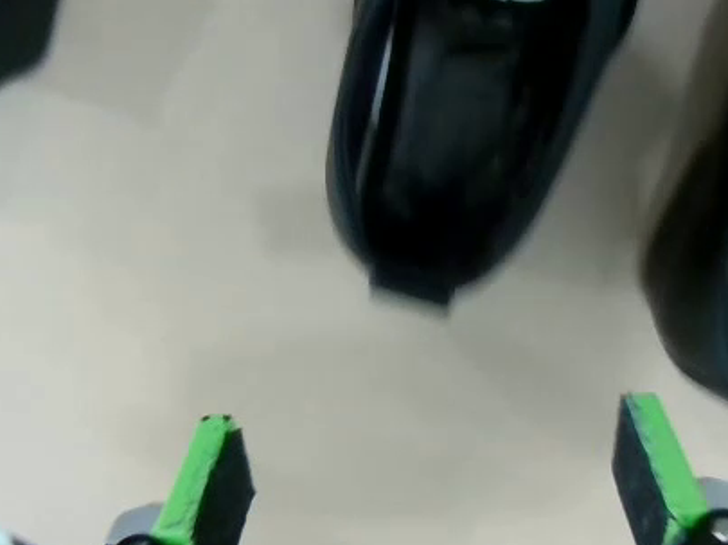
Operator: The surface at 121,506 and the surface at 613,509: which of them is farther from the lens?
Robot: surface at 121,506
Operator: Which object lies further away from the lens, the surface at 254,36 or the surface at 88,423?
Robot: surface at 88,423
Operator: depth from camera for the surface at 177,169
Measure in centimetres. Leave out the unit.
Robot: 27.5
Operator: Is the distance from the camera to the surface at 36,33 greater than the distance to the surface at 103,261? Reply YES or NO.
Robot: NO
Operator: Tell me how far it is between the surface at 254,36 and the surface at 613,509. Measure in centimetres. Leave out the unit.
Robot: 28.4
